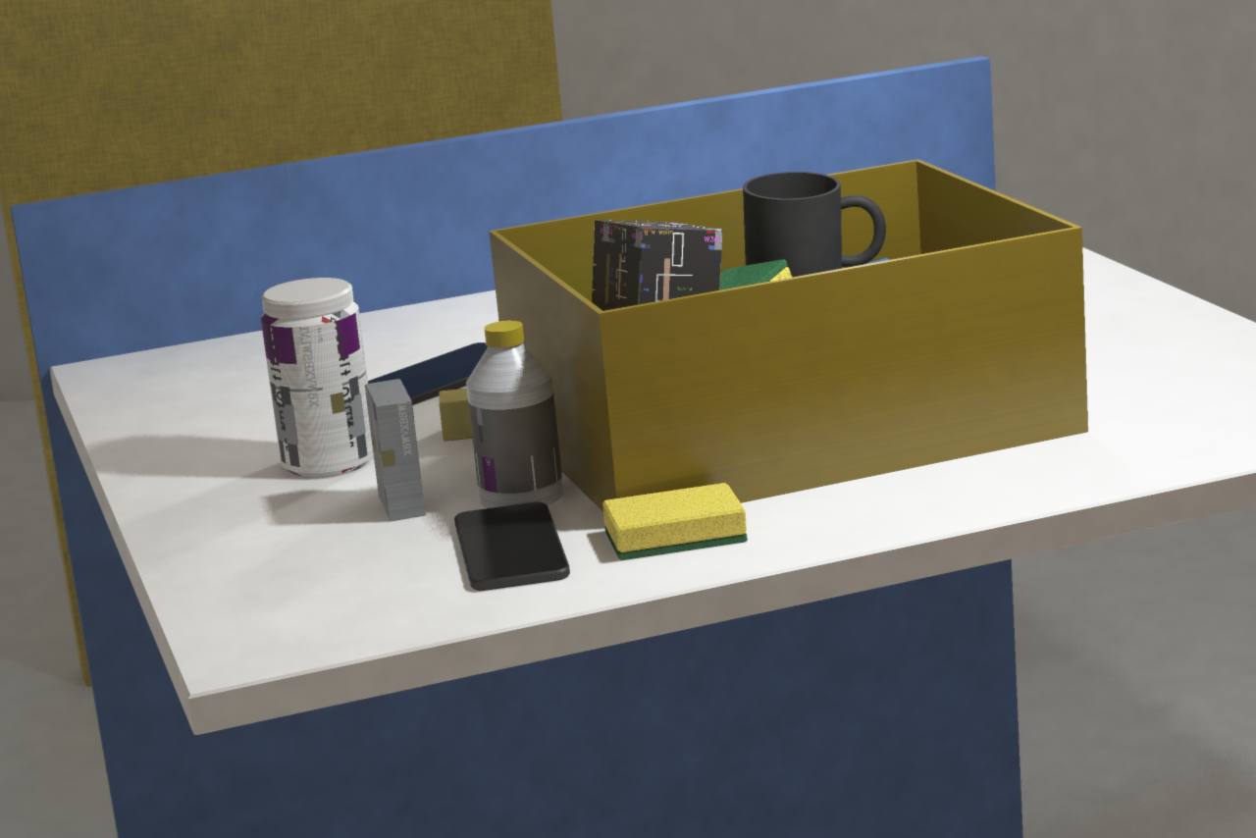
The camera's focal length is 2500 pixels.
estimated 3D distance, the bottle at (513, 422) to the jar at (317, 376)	0.20 m
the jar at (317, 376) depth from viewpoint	2.04 m
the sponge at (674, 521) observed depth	1.83 m
